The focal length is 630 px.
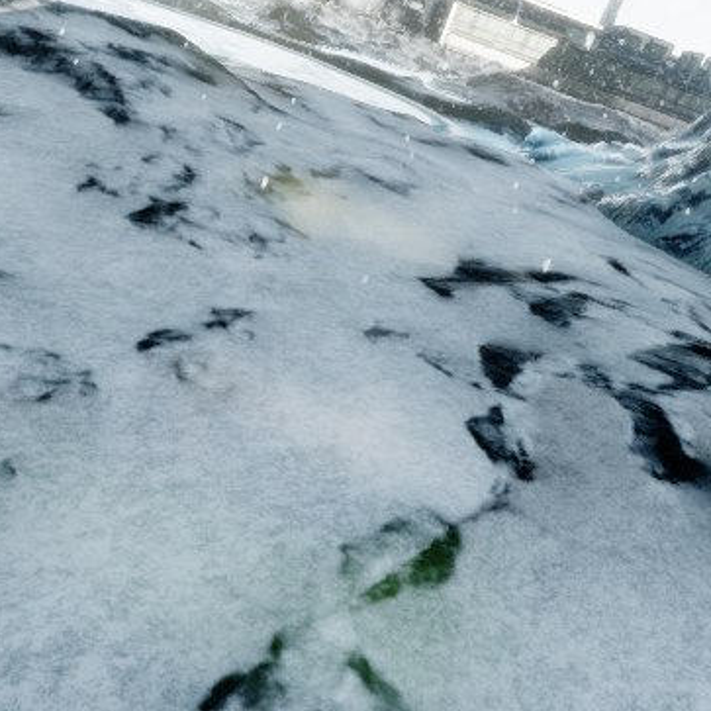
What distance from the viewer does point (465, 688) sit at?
249 cm

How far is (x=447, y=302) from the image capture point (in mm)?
5666

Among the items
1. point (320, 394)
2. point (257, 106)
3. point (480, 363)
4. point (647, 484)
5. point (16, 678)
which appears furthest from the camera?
point (257, 106)

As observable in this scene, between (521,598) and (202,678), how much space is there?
60.2 inches

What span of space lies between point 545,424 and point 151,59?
7.99m

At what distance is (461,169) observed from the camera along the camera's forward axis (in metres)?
12.0

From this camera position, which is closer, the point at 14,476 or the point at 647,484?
the point at 14,476

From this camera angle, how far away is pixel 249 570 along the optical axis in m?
2.56

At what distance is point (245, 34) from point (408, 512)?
20998 mm

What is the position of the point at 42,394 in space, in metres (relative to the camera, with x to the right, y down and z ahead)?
(-1.48, 0.17, 2.92)

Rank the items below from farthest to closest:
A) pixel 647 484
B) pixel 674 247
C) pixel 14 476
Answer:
1. pixel 674 247
2. pixel 647 484
3. pixel 14 476

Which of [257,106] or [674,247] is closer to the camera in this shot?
[257,106]

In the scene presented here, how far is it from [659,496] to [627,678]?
4.51 feet

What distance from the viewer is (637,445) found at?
427 cm

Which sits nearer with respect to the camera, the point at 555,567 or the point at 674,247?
the point at 555,567

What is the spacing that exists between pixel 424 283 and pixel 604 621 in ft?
11.7

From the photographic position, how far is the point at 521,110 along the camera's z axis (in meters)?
25.9

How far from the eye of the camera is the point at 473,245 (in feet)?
25.6

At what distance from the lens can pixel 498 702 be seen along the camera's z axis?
2512mm

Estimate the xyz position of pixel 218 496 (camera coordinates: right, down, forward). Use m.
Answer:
(-0.61, 0.61, 2.82)

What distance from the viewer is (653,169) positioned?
14.3 meters

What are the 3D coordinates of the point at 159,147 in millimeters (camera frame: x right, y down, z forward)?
(-2123, -2260, 6543)

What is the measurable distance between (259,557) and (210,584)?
0.24 m
